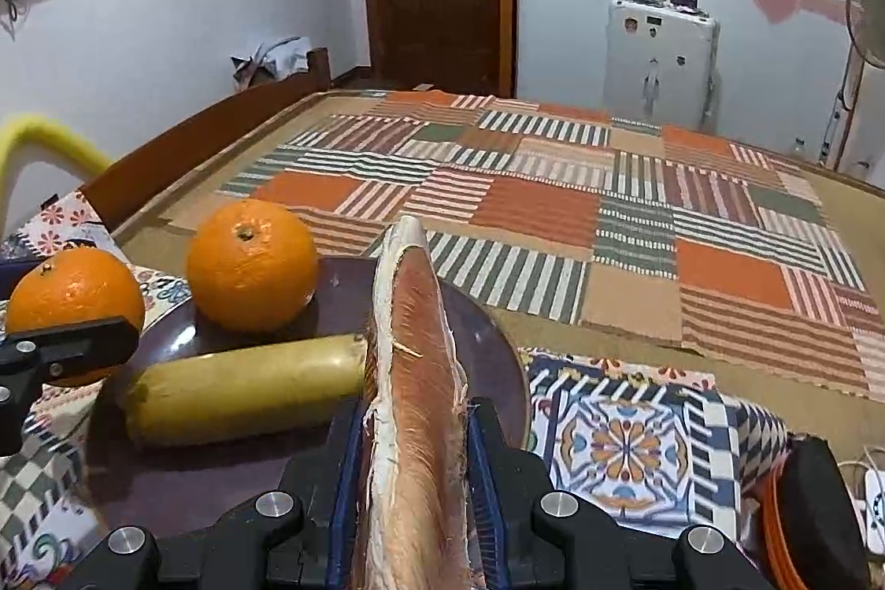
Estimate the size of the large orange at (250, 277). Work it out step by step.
Real size ≈ 6.4 cm
Edges: (240, 332), (264, 202)
Size in the image = √((264 - 240)² + (332 - 202)²) = 132 px
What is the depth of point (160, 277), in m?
0.317
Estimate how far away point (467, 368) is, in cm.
20.8
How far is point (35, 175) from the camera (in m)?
1.046
